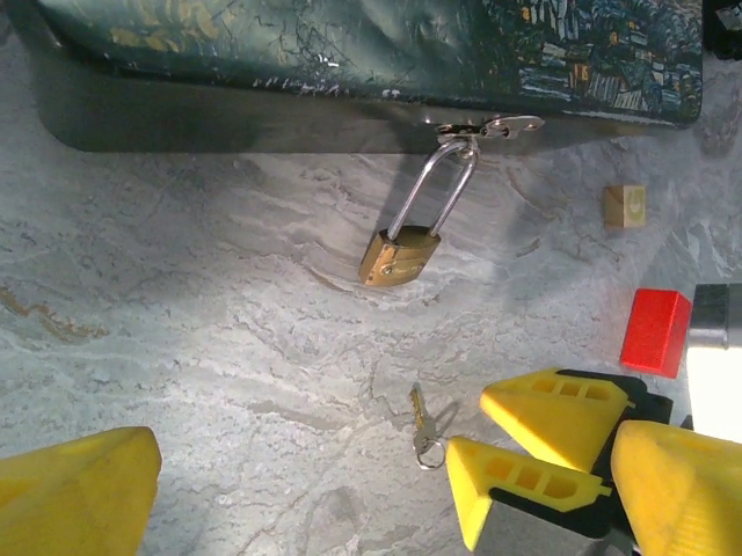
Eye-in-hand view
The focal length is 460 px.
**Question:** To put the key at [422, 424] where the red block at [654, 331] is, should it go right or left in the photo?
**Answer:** Right.

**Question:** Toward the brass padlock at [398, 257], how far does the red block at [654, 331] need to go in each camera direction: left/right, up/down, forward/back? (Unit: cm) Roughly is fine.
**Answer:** 19 cm to the left / 5 cm up / 14 cm back.

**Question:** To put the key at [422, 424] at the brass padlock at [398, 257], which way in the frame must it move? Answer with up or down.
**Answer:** Up.

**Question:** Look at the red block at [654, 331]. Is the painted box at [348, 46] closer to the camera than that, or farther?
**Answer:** Closer.

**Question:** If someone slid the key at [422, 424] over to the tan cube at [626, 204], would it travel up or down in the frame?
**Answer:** Up.

